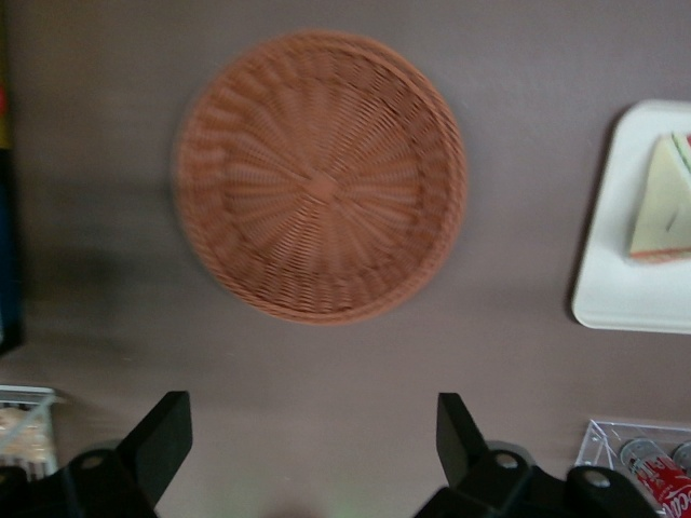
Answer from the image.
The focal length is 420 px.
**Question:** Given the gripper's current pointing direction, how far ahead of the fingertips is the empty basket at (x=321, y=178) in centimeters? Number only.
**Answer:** 31.9

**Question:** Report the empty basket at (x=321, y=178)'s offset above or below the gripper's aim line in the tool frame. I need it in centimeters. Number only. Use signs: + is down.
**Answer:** -9.6

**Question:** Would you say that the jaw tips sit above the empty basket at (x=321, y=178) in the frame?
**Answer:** no

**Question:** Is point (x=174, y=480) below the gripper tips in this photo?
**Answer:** yes

